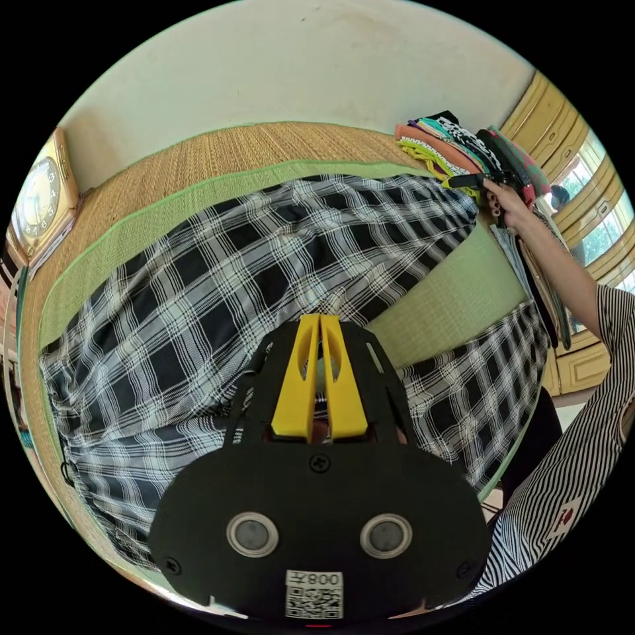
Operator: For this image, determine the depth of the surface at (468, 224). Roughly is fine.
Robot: 34 cm.
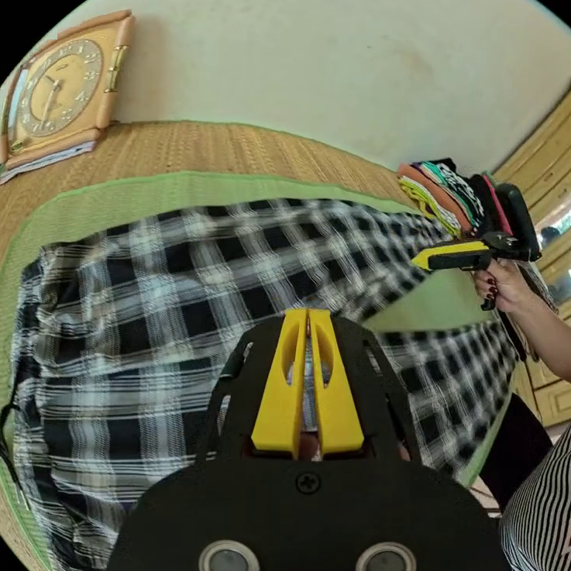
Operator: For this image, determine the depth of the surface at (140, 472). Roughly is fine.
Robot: 12 cm.
